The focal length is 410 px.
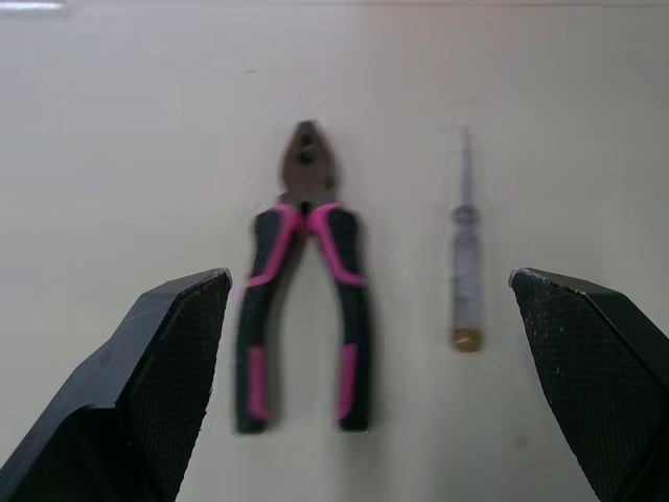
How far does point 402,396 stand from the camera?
0.544 feet

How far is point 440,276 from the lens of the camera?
190 millimetres

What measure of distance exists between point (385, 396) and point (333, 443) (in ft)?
0.089

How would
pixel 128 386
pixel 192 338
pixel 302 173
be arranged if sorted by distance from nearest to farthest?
1. pixel 128 386
2. pixel 192 338
3. pixel 302 173

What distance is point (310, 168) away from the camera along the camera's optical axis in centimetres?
21.1

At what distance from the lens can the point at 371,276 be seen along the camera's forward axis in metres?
0.192

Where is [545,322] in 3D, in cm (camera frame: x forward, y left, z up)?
(8.7, -4.5, -1.6)

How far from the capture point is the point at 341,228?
0.191 metres

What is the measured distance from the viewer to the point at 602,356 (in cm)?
6.9

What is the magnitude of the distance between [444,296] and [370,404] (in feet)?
0.192

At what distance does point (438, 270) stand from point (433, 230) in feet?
0.072

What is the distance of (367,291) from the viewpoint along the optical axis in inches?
7.41

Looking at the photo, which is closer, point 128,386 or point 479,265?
point 128,386

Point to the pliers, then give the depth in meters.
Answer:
[305, 204], 0.202 meters

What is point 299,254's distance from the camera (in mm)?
196

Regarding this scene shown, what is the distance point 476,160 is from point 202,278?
0.179 metres

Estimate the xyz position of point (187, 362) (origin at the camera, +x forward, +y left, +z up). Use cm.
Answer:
(7.5, 2.7, -2.1)

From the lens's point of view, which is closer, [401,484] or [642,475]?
[642,475]
